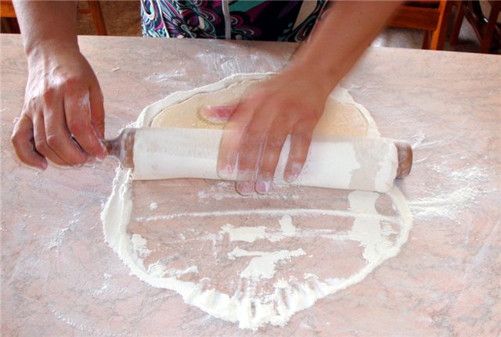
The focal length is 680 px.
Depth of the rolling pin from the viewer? Somewhere near 92.1 cm.
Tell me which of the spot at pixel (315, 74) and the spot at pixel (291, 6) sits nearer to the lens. Closer: the spot at pixel (315, 74)
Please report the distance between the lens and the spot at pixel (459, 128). The spot at pixel (459, 128) sits about 104.0 cm away.
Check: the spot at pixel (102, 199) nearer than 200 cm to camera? yes
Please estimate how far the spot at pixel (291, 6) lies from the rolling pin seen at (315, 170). About 33.0 cm.
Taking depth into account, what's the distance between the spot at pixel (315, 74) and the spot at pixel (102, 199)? I'd say 33.6 cm.
